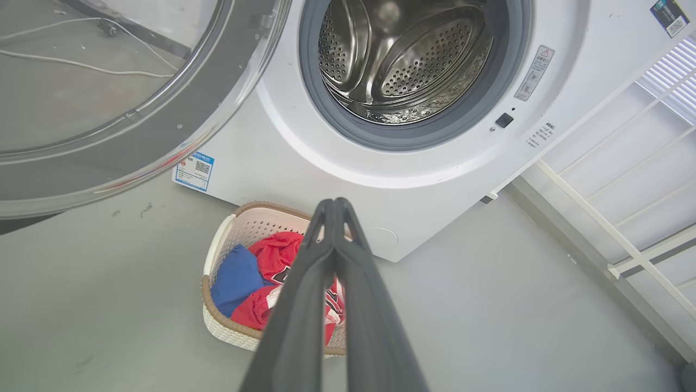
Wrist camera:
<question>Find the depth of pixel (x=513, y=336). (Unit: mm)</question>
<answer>~828 millimetres</answer>
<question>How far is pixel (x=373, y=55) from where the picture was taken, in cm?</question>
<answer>~75.7 centimetres</answer>
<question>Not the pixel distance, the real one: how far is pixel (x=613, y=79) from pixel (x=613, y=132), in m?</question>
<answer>~1.509 metres</answer>
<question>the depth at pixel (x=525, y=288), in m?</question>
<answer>~1.038 metres</answer>
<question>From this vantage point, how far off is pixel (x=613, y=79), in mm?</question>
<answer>~386 millimetres</answer>
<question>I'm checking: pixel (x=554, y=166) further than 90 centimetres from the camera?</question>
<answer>Yes</answer>
